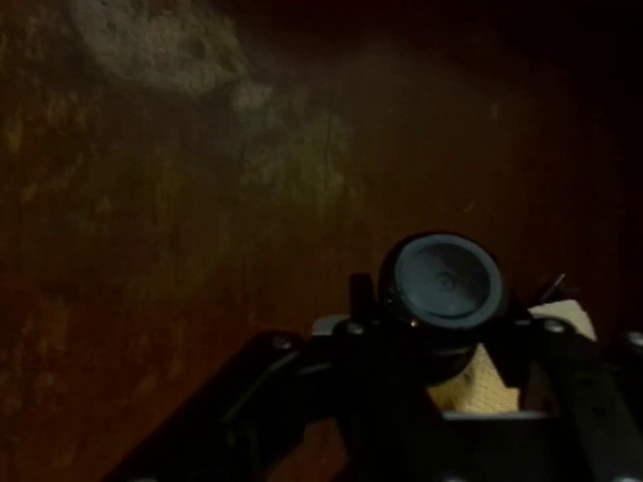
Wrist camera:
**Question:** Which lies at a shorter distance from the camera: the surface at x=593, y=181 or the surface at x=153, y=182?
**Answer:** The surface at x=153, y=182.

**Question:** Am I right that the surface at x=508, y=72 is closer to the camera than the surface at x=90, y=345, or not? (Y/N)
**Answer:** N.

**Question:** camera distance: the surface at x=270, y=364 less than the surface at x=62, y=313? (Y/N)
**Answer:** Y.

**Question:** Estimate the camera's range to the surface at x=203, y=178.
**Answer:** About 23.5 centimeters.

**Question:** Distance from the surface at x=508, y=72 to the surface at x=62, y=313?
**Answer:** About 30.6 centimeters.

